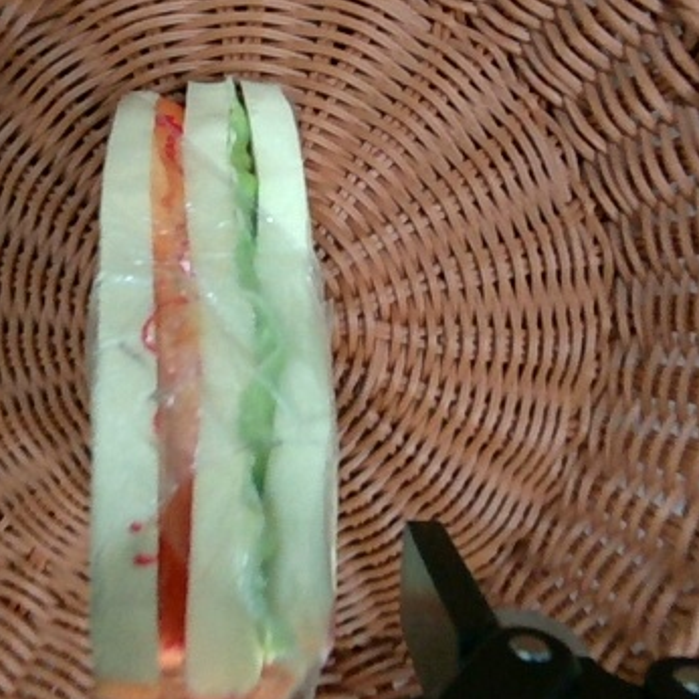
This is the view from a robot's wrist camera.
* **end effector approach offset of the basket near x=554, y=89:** 0.07m
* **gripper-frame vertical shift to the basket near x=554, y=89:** up: 0.10m
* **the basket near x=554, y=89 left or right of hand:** right
